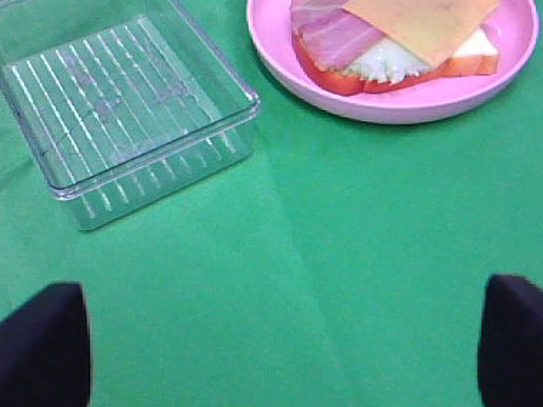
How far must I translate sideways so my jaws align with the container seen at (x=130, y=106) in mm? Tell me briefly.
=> 101 millimeters left, approximately.
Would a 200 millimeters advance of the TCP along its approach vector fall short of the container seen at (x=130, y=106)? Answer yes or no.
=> yes
